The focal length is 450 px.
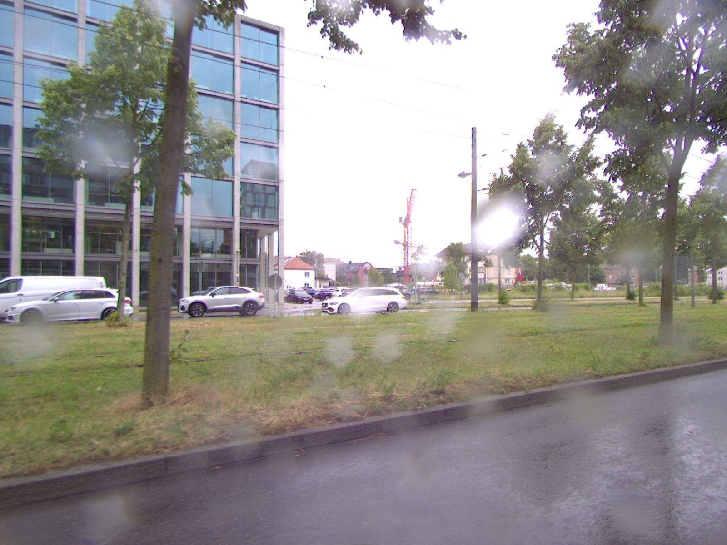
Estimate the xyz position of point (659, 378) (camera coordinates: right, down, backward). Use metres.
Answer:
(4.50, 1.55, -6.77)

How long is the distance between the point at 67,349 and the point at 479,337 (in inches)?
345

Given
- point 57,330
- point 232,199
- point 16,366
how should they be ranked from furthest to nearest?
1. point 232,199
2. point 57,330
3. point 16,366

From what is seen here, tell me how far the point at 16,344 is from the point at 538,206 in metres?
21.6

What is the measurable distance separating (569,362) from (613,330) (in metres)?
6.03

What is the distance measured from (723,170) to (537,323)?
30.6 metres

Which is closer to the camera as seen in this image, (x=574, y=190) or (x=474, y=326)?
(x=474, y=326)

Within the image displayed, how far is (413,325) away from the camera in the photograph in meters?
13.1

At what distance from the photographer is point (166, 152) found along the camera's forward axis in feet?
15.5

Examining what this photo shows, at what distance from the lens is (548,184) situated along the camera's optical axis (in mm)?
25477

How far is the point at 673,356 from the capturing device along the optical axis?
24.5ft

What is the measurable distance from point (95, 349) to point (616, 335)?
11911 mm

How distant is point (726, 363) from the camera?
775 centimetres

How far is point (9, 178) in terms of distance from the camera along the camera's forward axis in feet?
103

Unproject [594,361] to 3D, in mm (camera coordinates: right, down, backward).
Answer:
(3509, 1308, -6790)

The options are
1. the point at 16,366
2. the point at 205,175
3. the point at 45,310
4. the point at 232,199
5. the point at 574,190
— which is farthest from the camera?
the point at 232,199

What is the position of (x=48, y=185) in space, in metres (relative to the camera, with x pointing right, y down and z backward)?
(-23.04, -6.12, -32.85)

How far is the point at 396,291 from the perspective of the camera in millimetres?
24510

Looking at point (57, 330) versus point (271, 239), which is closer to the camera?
point (57, 330)

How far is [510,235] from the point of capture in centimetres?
3828

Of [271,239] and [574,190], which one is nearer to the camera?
[574,190]

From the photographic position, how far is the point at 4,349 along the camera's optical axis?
870cm

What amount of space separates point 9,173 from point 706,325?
4001 centimetres
